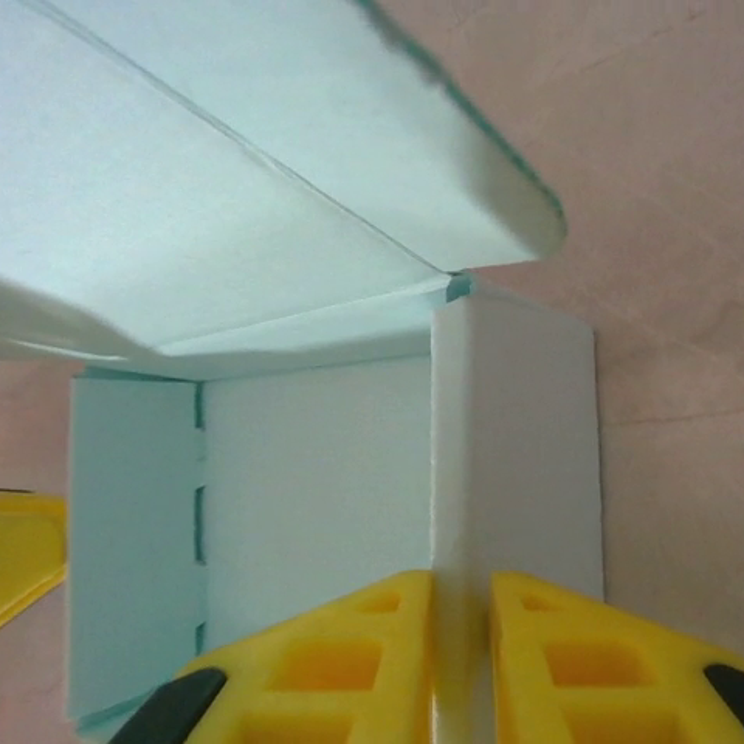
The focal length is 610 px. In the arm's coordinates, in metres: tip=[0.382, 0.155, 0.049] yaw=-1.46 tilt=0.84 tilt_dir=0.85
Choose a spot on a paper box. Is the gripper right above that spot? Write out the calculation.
Paper box: pixel (310, 303)
Where the gripper would land: (462, 603)
Gap right in the picture ~ -0.028 m
Gap up in the picture ~ 0.049 m
Picture right, in the arm's axes = (cos(yaw), sin(yaw)) = (cos(-1.46), sin(-1.46)) = (0.111, -0.994)
Picture up, in the arm's axes = (-sin(yaw), cos(yaw)) = (0.994, 0.111)
Move = gap right * picture right + gap up * picture up = -0.028 * (0.111, -0.994) + 0.049 * (0.994, 0.111) = (0.046, 0.033) m
Goal = tip + move = (0.382, 0.155) + (0.046, 0.033) = (0.428, 0.188) m
Distance to move = sqrt(0.046**2 + 0.033**2) = 0.057 m
Lined up (within 0.02 m)? 0.057 >= 0.02, so no
